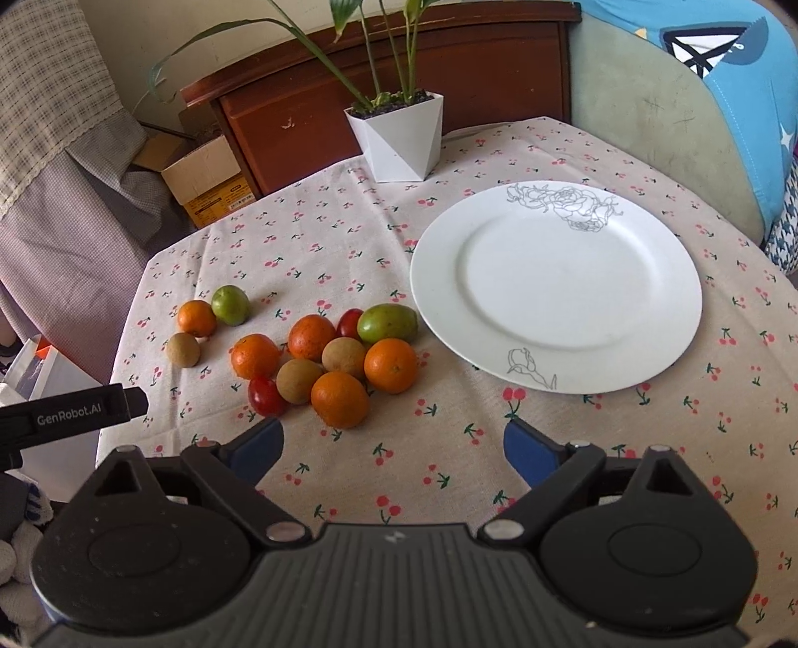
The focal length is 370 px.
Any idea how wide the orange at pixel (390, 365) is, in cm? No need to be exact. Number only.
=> 3
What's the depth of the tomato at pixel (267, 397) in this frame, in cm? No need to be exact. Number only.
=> 21
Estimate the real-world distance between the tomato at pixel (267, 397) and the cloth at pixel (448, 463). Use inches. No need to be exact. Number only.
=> 4
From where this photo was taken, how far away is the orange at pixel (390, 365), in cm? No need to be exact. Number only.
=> 19
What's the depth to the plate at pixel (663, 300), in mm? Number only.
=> 190
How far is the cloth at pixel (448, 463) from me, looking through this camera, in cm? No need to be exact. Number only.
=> 18
